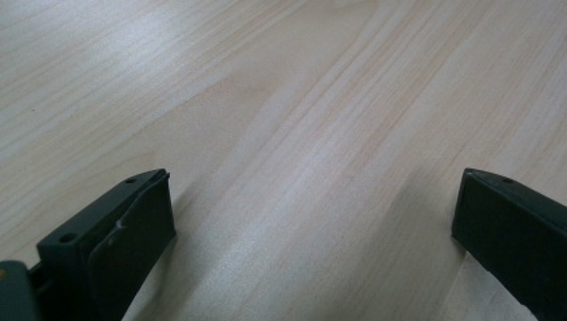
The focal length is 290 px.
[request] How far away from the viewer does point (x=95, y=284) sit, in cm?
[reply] That's 6.0 cm.
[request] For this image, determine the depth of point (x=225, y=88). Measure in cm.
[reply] Its depth is about 14.9 cm.
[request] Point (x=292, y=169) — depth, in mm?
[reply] Looks like 131 mm.
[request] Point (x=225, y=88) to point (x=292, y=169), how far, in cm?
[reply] 5.6 cm or so.
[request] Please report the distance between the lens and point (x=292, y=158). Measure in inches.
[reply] The camera is 5.2 in from point (x=292, y=158).
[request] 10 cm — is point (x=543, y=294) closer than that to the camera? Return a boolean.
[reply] true
